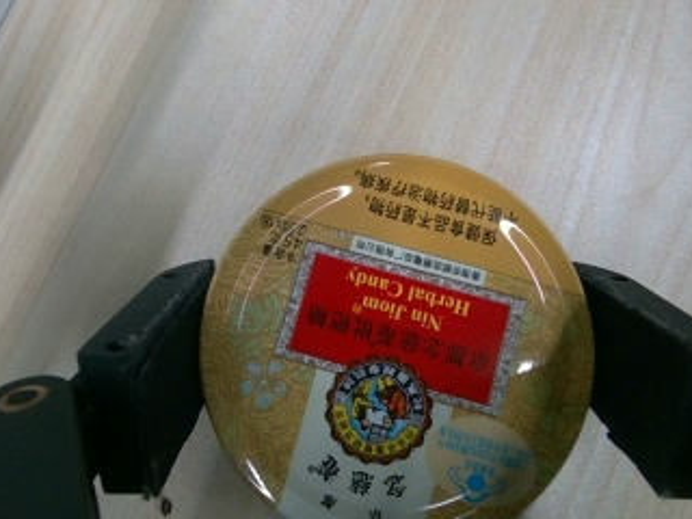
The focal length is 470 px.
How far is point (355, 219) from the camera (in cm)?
7.3
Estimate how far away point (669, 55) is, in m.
0.115
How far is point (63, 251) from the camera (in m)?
0.109
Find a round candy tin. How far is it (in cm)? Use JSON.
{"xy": [398, 351], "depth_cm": 8.3}
